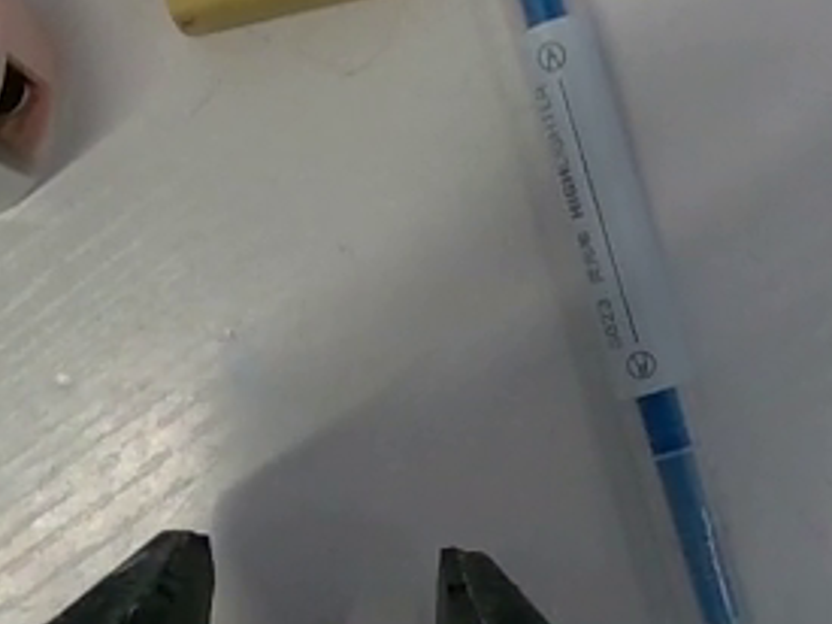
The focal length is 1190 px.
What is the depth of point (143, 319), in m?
0.16
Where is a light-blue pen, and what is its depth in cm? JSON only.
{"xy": [600, 198], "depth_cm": 15.3}
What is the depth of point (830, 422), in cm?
15.8
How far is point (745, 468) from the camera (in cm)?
15.9
